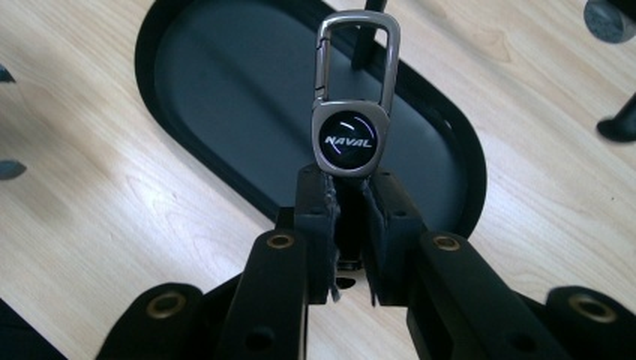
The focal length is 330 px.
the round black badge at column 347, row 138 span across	0.014 meters
